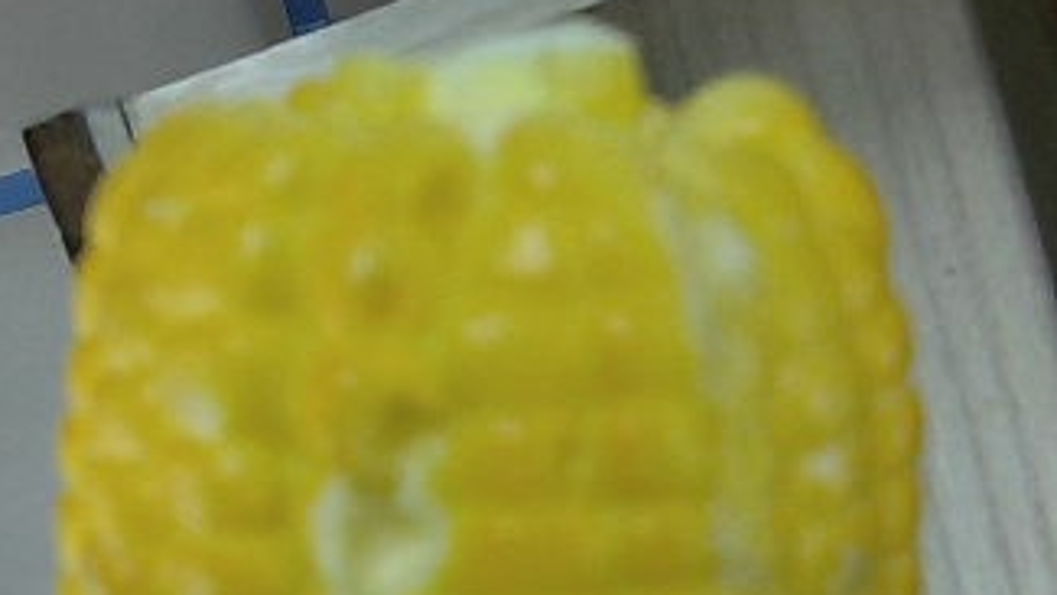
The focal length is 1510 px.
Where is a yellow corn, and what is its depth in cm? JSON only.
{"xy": [489, 443], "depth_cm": 8.8}
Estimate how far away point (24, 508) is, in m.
0.41
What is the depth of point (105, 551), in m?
0.10
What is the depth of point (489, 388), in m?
0.09
